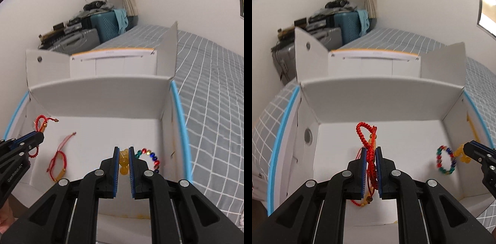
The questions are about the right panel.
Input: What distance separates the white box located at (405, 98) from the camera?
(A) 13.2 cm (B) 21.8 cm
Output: B
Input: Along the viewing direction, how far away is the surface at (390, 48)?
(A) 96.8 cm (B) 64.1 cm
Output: B
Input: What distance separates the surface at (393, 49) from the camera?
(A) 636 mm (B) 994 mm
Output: A
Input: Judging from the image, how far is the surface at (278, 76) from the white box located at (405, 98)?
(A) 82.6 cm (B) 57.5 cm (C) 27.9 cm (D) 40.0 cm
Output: A
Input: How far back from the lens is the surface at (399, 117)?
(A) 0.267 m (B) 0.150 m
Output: A
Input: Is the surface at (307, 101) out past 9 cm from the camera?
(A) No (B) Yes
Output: B
